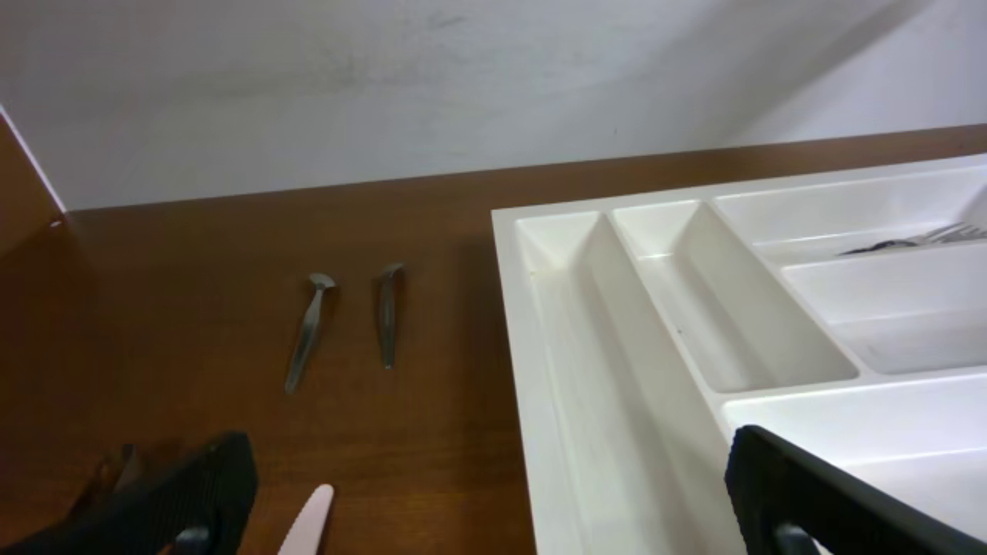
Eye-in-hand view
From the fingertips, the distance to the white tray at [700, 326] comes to 0.30 m.
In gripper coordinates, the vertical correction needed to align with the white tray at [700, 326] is 0.12 m down.
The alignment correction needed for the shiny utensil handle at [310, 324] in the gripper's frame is 0.15 m left and 0.13 m down.
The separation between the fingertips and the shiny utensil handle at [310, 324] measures 0.33 m.
